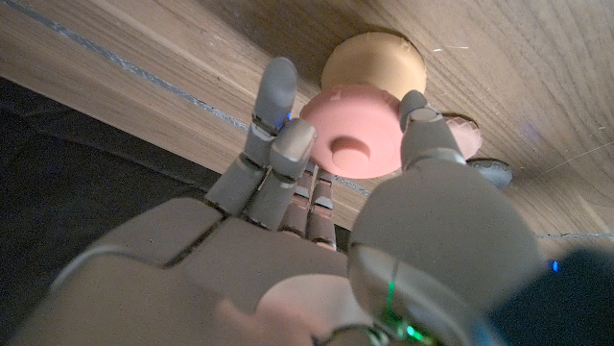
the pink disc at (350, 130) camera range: 12.9 centimetres
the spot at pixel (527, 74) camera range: 16.4 centimetres
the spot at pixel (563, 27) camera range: 13.5 centimetres
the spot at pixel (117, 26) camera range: 22.1 centimetres
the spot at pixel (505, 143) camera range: 22.7 centimetres
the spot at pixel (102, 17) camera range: 21.6 centimetres
